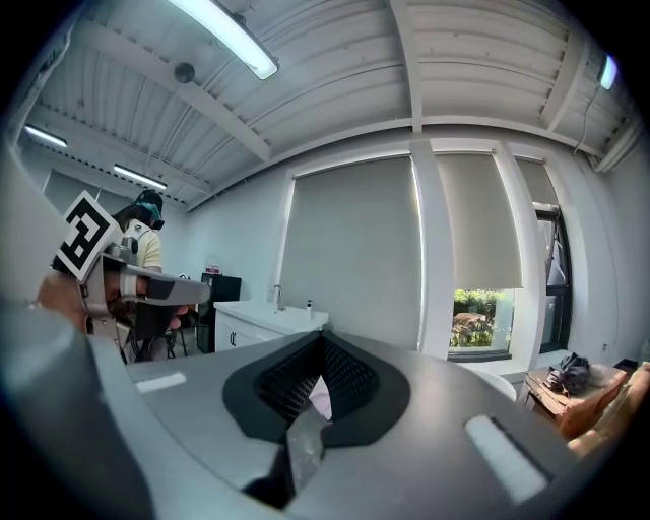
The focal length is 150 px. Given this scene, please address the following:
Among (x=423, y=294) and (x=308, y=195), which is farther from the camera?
(x=308, y=195)

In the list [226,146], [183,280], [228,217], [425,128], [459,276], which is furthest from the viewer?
[228,217]

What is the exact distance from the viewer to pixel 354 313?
1381 millimetres

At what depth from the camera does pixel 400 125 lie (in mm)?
1189

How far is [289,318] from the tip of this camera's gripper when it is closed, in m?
1.220

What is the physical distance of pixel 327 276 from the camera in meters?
1.568

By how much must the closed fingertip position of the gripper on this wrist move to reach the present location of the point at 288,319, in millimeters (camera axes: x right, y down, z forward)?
(-275, 456, 1078)

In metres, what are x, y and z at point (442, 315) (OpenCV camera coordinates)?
(0.886, 0.436, 0.940)

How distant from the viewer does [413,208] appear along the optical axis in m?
1.320

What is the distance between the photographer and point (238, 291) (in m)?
1.874

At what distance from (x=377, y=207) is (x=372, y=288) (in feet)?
2.664

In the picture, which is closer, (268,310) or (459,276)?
(459,276)

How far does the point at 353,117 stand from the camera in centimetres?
134.3

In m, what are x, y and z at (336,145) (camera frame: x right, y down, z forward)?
(0.161, -1.364, 1.639)

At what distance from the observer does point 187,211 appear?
11.592ft

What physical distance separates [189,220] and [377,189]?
489.3 centimetres

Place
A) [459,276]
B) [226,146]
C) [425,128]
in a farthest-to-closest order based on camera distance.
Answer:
[226,146], [425,128], [459,276]

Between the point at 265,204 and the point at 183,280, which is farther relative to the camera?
the point at 265,204

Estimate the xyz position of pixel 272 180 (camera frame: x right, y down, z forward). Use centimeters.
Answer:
(-74.3, -112.3, 205.1)

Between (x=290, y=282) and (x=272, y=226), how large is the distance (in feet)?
2.389

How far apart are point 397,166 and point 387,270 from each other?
116.0cm

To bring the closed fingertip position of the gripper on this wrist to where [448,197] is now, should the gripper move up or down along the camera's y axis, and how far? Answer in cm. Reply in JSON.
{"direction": "up", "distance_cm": 62.2}

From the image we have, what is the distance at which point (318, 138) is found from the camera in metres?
1.542

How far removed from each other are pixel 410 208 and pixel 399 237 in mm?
313

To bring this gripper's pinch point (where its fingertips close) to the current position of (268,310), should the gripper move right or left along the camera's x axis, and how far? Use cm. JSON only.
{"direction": "left", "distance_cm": 52.4}

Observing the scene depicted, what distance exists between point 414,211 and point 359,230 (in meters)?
0.576

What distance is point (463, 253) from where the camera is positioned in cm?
106.0
